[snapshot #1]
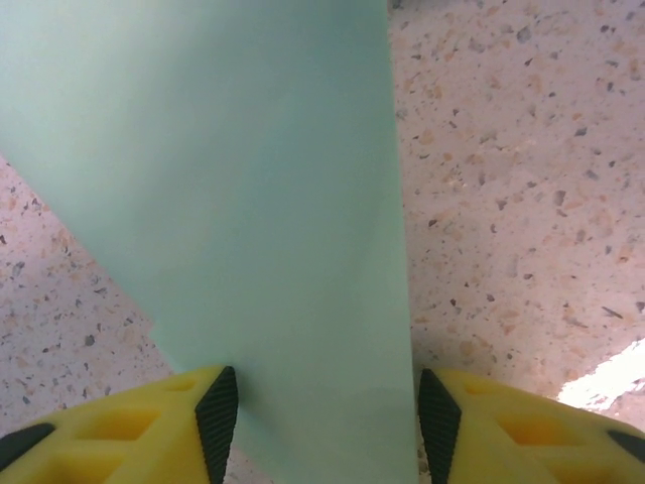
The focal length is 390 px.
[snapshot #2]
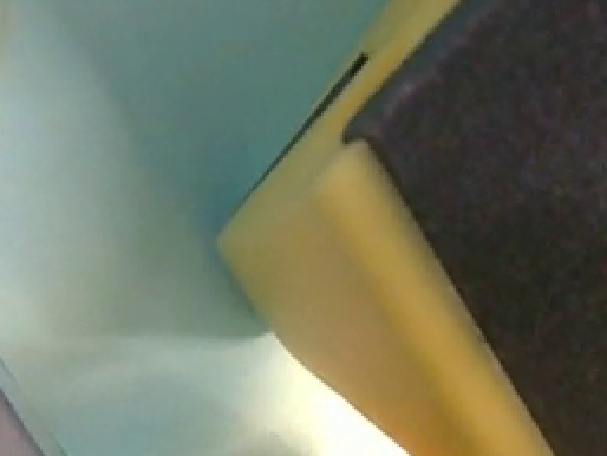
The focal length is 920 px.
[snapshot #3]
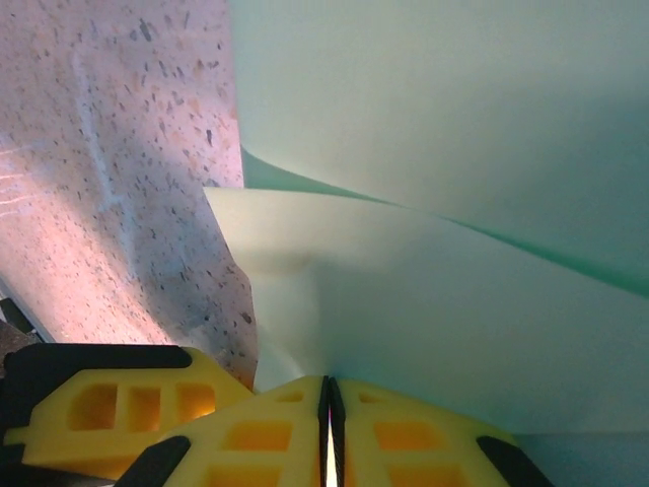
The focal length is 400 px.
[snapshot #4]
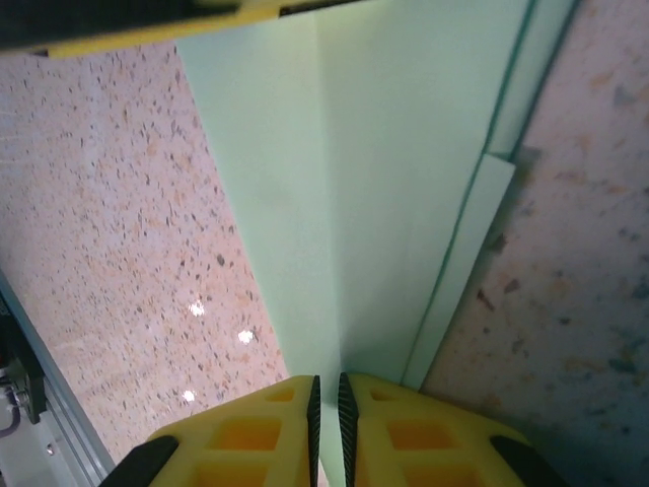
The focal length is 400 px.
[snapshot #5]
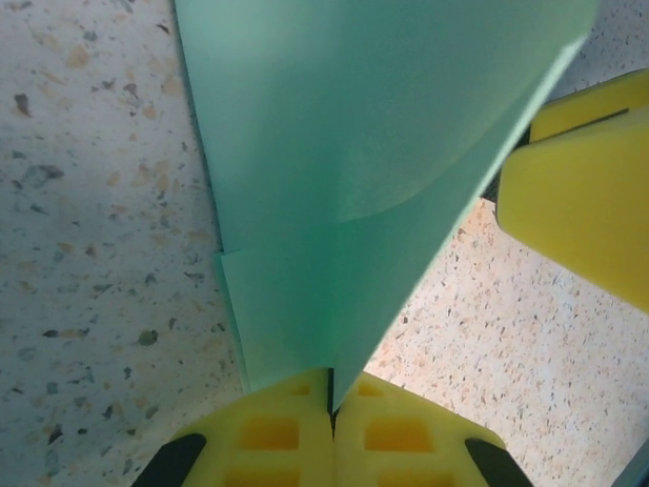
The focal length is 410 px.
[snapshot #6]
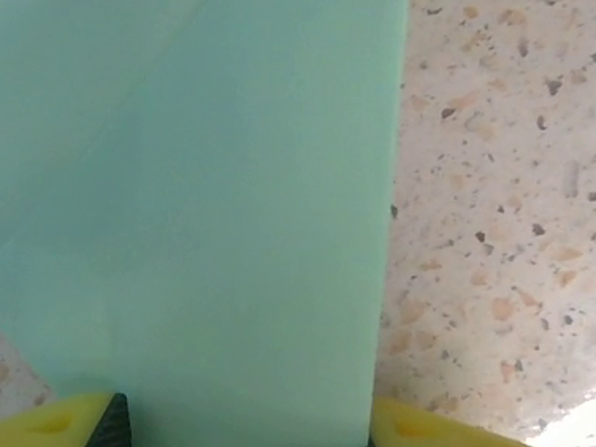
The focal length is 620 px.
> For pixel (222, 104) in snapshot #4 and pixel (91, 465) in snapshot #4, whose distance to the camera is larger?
pixel (91, 465) in snapshot #4
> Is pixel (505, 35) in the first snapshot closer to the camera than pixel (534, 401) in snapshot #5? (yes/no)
yes
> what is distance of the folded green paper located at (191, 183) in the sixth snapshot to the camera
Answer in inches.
3.9 in
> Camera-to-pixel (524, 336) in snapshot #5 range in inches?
6.9 in
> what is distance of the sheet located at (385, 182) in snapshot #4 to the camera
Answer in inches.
2.9 in
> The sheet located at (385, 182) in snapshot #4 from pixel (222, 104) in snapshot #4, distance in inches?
2.1 in
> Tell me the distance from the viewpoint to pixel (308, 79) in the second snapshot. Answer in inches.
3.6 in
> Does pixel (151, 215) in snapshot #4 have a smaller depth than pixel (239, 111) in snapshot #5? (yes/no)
no
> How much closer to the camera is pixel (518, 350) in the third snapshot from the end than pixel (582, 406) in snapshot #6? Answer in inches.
1.2 in
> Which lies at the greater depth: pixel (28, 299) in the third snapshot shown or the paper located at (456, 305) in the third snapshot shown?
pixel (28, 299) in the third snapshot shown
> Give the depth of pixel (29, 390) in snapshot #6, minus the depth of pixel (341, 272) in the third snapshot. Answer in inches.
0.8 in
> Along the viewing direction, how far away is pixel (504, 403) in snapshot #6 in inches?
3.8 in
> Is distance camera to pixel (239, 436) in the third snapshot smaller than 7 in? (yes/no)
yes
